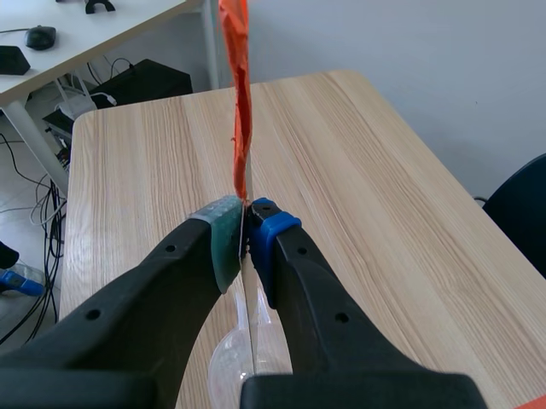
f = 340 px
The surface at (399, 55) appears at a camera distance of 101.5 cm.
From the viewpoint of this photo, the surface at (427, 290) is 42.8 cm away.
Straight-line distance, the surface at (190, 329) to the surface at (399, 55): 111.6 cm.
